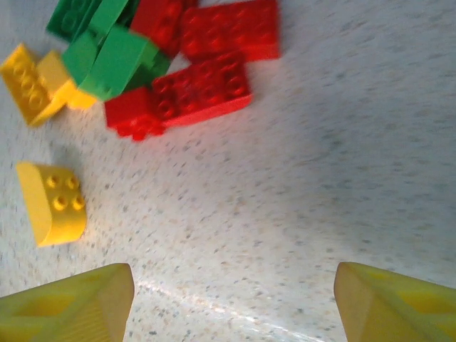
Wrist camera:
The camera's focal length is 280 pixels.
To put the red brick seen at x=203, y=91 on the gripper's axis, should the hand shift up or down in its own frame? up
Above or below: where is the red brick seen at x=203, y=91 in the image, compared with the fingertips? above
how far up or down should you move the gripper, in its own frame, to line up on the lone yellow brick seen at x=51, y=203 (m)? down 0.030 metres
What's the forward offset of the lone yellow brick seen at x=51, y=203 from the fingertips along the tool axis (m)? 0.093 metres
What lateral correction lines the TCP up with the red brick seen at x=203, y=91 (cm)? left 1.8 centimetres
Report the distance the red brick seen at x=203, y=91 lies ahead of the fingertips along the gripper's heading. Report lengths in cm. 10.9 centimetres
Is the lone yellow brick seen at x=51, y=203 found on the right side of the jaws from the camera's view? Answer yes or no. no
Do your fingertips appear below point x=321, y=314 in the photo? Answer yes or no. no
